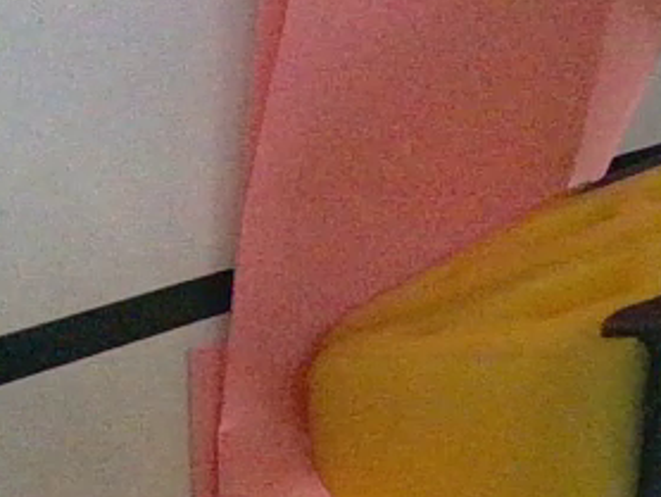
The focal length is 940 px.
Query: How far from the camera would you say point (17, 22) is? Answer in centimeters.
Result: 8.2 centimeters or so.
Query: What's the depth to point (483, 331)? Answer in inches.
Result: 2.9 inches, roughly.
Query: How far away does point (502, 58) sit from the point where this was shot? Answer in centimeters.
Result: Somewhere near 10.6 centimeters.
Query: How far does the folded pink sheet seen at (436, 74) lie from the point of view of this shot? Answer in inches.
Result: The folded pink sheet seen at (436, 74) sits about 4.0 inches away.
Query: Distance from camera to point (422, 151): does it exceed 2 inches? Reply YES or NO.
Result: YES.
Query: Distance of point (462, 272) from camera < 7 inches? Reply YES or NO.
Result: YES.
